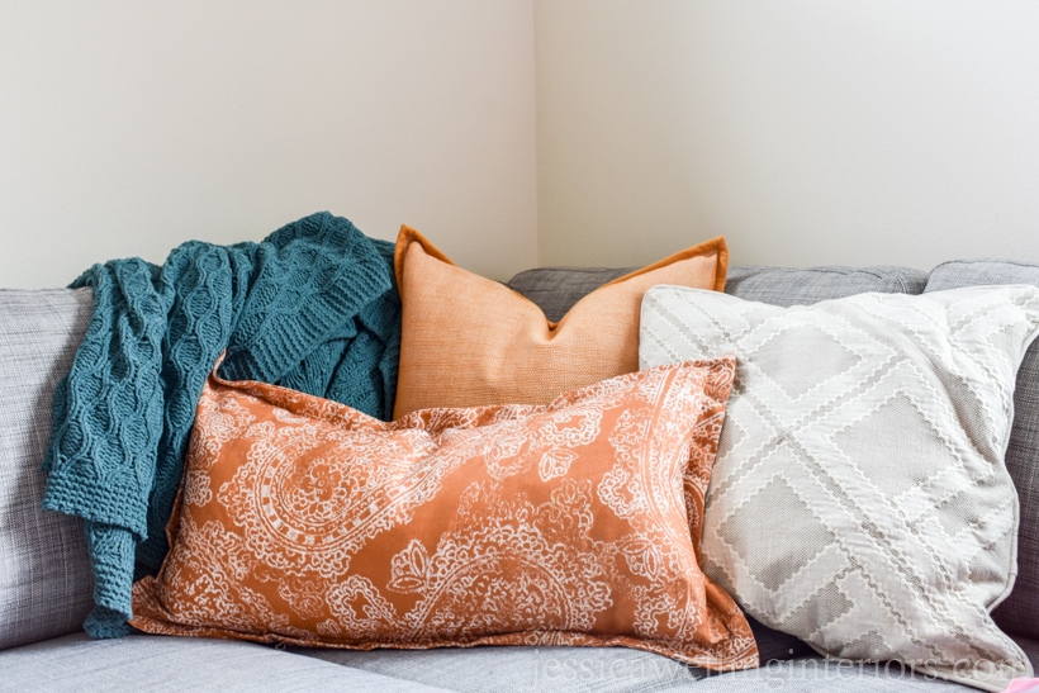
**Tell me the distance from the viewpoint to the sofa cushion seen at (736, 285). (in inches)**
85.4 in

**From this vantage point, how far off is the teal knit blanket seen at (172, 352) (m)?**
1.956 m

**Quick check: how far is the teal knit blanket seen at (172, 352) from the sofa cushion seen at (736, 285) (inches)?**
32.0 in

